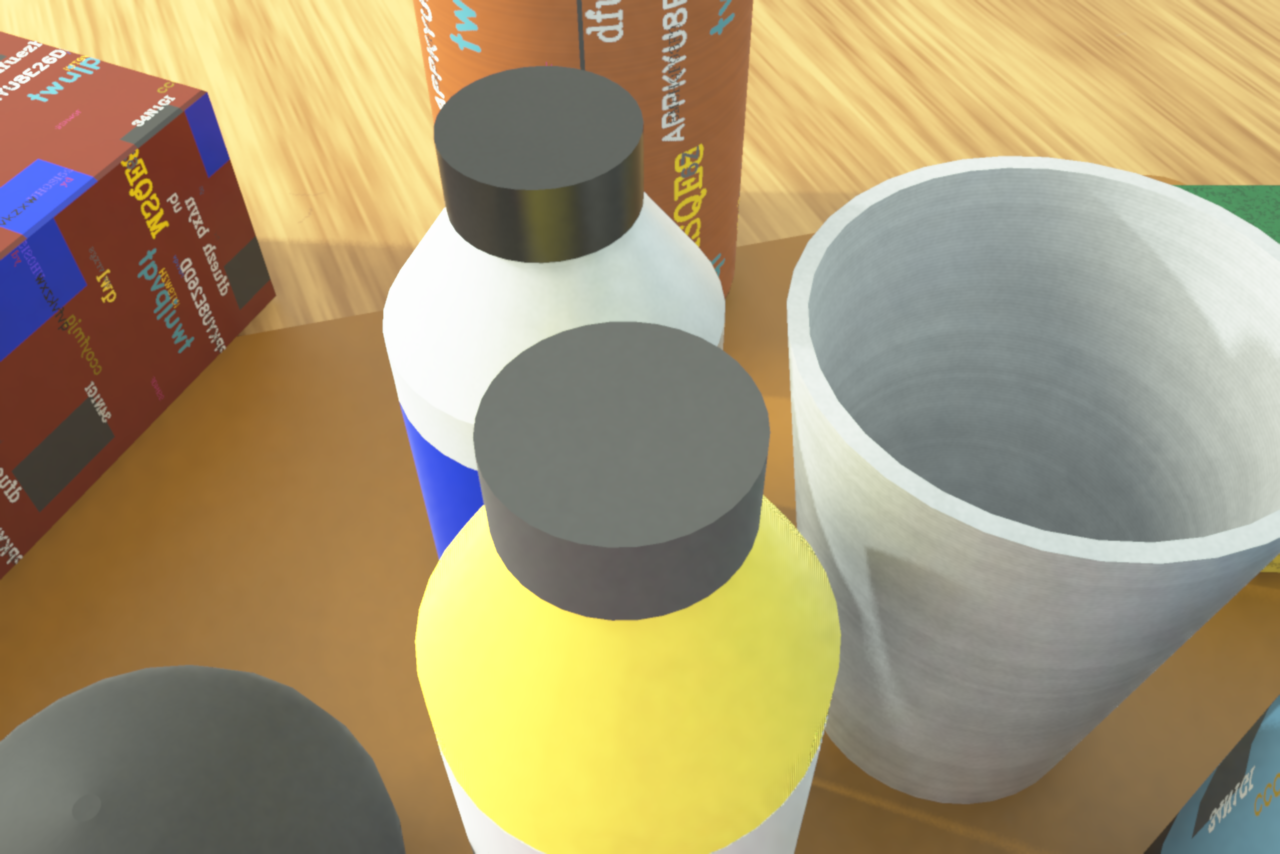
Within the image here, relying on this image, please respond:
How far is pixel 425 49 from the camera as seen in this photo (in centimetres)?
24.8

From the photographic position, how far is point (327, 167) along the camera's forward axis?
1.147ft

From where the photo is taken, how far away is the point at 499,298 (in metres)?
0.169

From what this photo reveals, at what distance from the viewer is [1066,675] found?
16.5 centimetres

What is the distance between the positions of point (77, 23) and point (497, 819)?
0.371 metres

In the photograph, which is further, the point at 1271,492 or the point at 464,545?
the point at 1271,492

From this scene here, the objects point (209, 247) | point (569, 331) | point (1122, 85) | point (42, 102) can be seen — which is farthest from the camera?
point (1122, 85)

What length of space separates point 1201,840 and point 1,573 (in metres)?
0.237

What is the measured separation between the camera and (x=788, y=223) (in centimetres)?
33.1

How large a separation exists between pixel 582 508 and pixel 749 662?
0.099 feet

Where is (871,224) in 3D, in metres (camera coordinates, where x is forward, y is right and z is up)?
(0.183, 0.036, 0.032)

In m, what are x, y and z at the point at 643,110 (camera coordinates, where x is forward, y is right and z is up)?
(0.236, 0.001, 0.065)

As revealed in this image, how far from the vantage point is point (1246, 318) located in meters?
0.178

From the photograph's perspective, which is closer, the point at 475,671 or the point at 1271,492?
the point at 475,671

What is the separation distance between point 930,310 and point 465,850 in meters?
0.130

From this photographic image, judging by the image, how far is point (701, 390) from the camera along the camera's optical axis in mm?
120

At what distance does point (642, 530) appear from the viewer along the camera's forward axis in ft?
0.356
